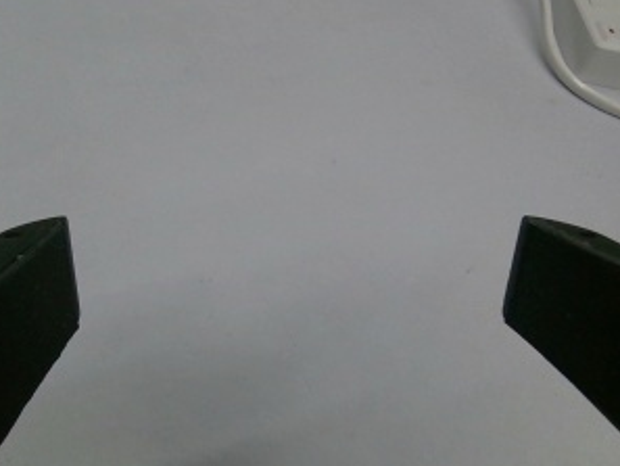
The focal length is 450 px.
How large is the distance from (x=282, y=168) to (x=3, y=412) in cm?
16.1

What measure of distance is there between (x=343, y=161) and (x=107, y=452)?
156 mm

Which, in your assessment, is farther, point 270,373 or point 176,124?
point 176,124

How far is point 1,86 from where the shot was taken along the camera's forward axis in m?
0.208

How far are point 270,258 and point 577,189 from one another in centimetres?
16.7

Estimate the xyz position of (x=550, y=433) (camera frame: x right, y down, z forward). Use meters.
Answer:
(0.077, 0.065, 0.156)

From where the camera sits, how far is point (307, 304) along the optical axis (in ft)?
0.550

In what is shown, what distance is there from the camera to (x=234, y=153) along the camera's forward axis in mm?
211

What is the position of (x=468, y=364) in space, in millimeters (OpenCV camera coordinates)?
(55, 46, 166)

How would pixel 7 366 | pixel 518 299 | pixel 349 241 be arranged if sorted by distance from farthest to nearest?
pixel 349 241 → pixel 518 299 → pixel 7 366

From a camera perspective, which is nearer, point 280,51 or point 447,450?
point 447,450

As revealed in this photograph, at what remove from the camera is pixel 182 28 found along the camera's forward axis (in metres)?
0.275

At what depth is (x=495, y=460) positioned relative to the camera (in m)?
0.146

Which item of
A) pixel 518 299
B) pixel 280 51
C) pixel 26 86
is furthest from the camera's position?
pixel 280 51

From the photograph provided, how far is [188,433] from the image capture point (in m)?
0.131

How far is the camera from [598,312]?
0.261 feet

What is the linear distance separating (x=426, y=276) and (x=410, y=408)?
5.5cm

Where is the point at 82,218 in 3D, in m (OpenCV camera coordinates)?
(-0.090, -0.006, 0.170)

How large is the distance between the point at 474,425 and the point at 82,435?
0.399 ft

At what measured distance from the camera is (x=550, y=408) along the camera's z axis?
0.162 meters

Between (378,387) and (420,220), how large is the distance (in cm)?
8.2

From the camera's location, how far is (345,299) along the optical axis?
0.564 ft

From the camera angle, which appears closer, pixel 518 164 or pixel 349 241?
pixel 349 241
